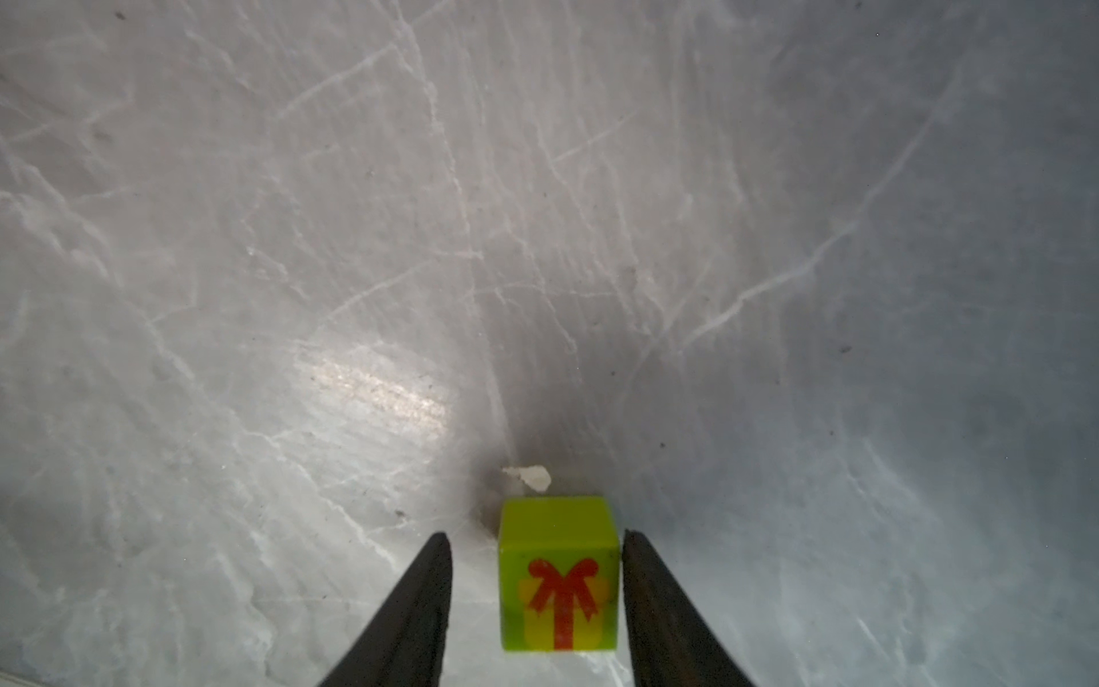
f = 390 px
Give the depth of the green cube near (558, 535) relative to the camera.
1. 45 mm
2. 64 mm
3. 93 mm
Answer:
3
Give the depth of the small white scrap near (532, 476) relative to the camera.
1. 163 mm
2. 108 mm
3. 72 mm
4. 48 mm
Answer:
2
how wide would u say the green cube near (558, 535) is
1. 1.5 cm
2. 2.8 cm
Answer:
2
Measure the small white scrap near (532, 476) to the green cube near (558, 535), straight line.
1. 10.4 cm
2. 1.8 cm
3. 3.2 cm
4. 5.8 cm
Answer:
2
